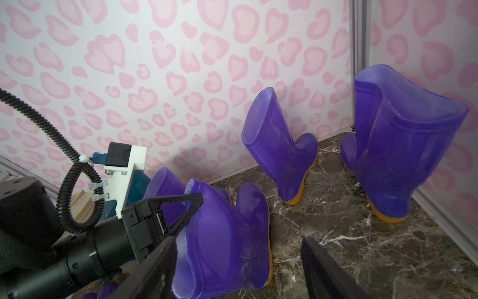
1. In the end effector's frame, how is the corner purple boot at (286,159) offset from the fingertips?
Move 12.0 centimeters to the right, 11.7 centimeters down and 30.2 centimeters forward.
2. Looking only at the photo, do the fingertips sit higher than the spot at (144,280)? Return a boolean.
True.
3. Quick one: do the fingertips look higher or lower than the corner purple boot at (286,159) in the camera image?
The fingertips are lower in the camera image.
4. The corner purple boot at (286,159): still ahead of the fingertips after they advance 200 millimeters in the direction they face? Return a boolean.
true
